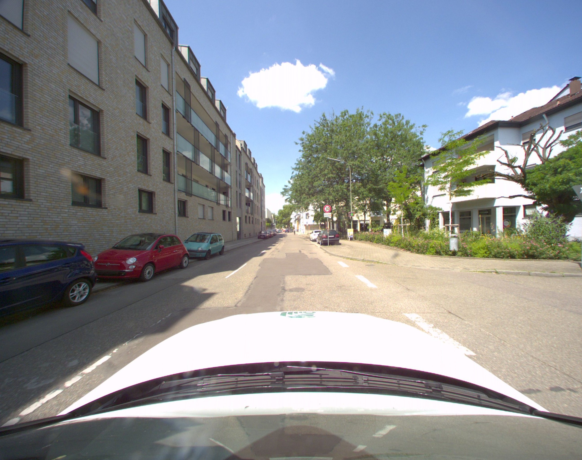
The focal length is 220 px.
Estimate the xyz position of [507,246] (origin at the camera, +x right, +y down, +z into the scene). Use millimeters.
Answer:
(8831, 744, 9051)

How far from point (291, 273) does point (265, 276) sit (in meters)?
0.97

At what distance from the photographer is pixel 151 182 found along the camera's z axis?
1234cm

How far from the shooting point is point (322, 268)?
27.2 feet

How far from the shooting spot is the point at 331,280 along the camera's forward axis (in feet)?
21.2

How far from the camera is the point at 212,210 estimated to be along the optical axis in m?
21.7

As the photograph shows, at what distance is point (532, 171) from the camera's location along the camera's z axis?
1175cm

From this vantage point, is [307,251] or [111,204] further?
[307,251]

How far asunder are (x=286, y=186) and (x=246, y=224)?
9057 millimetres

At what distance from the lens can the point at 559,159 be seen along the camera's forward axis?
9.53 m

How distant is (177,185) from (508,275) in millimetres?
17512

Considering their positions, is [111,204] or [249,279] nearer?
[249,279]

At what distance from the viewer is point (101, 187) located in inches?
367

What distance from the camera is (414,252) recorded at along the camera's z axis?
1185 centimetres

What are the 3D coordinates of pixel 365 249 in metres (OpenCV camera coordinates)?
(4.65, 1.33, 14.40)

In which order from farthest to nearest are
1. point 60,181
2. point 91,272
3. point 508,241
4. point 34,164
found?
point 508,241 > point 60,181 > point 34,164 > point 91,272

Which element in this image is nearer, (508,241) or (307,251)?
(508,241)

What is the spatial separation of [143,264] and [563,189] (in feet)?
52.3

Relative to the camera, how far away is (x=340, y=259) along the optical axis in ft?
35.3

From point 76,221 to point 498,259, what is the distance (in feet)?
54.2

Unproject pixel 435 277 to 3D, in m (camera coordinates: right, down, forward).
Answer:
(4.23, 1.46, 6.55)

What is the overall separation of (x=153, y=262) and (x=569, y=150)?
1699cm

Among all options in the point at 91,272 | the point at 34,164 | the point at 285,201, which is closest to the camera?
the point at 91,272
